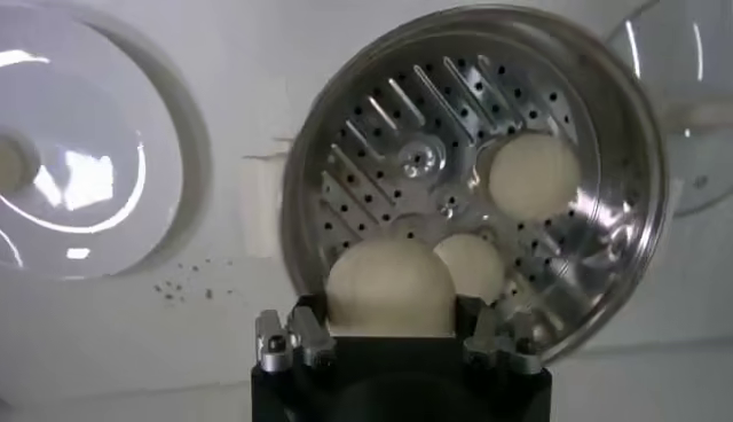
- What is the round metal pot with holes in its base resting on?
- A white surface
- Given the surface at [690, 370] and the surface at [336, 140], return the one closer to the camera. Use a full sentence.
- Between the surface at [690, 370] and the surface at [336, 140], the one that comes first in depth is the surface at [336, 140].
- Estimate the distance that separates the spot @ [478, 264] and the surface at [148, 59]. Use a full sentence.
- The real-world distance between the spot @ [478, 264] and the surface at [148, 59] is approximately 434 millimeters.
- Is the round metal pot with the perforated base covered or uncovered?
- It is uncovered.
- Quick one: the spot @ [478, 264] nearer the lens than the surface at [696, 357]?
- Yep.
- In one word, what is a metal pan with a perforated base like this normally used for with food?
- Steaming
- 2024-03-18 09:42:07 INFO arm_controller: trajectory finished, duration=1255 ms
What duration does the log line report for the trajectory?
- The log line reports a duration of 1255 ms.
